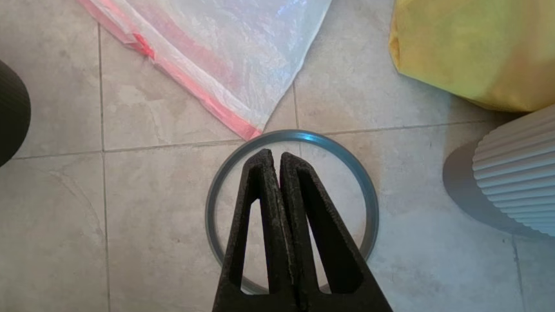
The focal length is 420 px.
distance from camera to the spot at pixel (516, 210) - 20.3 in.
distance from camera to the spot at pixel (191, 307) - 23.1 in.
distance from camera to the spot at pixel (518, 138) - 18.5 in.
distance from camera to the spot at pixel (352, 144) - 25.2 in.
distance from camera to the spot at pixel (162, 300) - 23.1 in.
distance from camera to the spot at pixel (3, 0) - 25.3 in.
